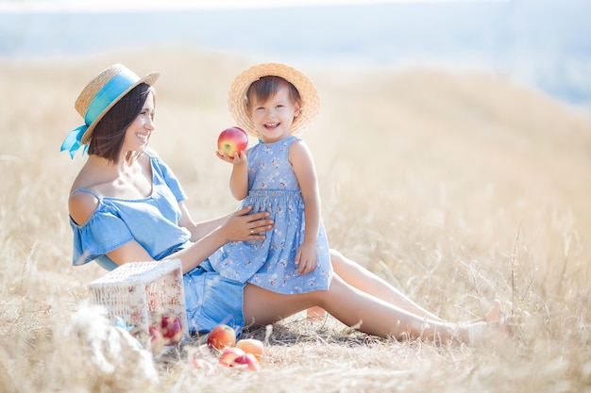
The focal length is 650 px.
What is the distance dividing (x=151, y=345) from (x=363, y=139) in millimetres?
13338

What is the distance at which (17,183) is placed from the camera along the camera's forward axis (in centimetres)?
582

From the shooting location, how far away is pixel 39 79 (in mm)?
15773

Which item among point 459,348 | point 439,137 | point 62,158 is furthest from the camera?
point 439,137

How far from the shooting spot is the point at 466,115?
1017 inches

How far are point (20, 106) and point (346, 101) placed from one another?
15983mm

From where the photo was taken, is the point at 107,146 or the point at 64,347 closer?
the point at 64,347

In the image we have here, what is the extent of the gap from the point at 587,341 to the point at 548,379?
713 millimetres

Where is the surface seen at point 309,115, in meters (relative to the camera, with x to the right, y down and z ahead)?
(0.07, -0.44, 3.51)

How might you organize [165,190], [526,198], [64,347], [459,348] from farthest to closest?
[526,198]
[165,190]
[459,348]
[64,347]

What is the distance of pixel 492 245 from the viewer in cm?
575

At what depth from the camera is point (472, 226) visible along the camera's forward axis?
276 inches

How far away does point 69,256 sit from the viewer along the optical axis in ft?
15.1

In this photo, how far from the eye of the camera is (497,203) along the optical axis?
11125mm

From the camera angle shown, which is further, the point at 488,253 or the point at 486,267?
the point at 488,253

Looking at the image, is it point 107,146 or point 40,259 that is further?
point 40,259

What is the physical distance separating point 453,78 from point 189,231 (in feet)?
93.9

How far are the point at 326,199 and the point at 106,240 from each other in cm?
287

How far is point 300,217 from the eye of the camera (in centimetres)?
325

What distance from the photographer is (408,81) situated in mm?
29281

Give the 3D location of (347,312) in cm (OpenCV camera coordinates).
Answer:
(26, 58, 322)

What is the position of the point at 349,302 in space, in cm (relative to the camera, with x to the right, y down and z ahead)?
(27, 52, 321)

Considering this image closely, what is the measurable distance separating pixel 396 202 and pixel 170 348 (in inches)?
173
